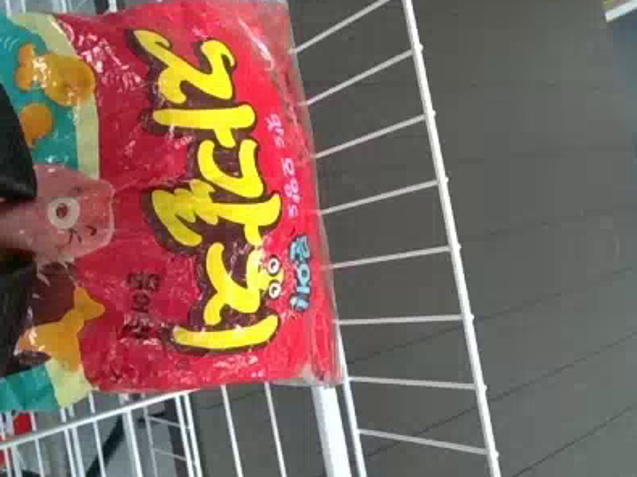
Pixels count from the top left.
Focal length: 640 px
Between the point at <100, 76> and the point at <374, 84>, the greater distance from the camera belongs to the point at <374, 84>.
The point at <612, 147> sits 91.5cm from the camera.
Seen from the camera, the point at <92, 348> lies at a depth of 21.0cm.
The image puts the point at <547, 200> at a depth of 79.6cm.
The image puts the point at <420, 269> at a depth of 64.0cm.
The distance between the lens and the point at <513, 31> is 80.2cm.
